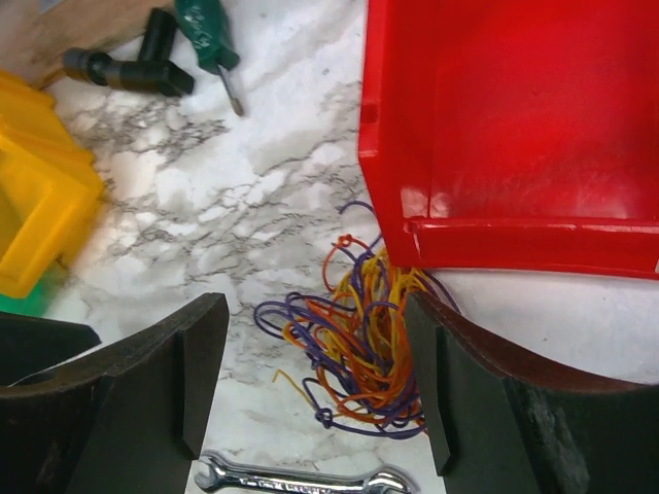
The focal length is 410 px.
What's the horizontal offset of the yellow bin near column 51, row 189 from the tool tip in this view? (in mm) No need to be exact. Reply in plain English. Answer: The TCP must translate sideways to align with the yellow bin, by 200mm to the left.
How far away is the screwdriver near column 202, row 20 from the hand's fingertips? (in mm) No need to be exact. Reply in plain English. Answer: From the end effector fingertips to the screwdriver it is 222mm.
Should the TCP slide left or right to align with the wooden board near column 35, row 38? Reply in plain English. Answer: Relative to the gripper, the wooden board is on the left.
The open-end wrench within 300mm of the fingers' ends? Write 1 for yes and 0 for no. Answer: 1
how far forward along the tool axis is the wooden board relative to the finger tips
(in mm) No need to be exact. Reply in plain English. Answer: The approach depth from the fingertips to the wooden board is about 318mm.
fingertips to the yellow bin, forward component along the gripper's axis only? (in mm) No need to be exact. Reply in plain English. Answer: Moving straight along its axis, the tool tip reaches the level of the yellow bin after 144mm.
